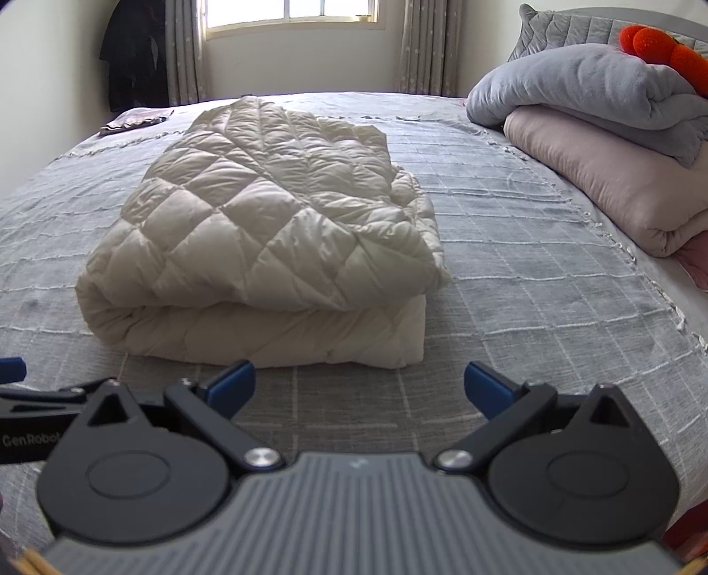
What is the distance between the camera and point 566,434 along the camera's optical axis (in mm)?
56

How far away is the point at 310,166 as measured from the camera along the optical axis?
238mm

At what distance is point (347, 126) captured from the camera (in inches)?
12.27

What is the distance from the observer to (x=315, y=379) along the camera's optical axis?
0.218 meters

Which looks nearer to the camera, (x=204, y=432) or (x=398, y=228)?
(x=204, y=432)

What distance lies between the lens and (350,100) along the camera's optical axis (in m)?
1.139

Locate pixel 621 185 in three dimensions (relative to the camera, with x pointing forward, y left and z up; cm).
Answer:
(40.7, -44.9, 17.0)

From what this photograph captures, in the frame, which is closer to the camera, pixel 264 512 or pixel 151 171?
pixel 264 512

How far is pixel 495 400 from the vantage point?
3.97 inches

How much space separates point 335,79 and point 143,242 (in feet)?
8.237

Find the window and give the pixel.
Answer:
(291, 10)

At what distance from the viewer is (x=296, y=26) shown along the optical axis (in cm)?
186.0

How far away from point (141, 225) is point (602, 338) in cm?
39.0

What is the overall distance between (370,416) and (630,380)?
229 mm

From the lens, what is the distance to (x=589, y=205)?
1.589ft

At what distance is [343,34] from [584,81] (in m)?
2.205

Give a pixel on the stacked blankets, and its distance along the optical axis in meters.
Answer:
(597, 132), 0.471 meters

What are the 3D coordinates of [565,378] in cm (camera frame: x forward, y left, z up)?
(21.2, -16.1, -7.2)

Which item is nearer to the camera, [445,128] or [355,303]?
[355,303]
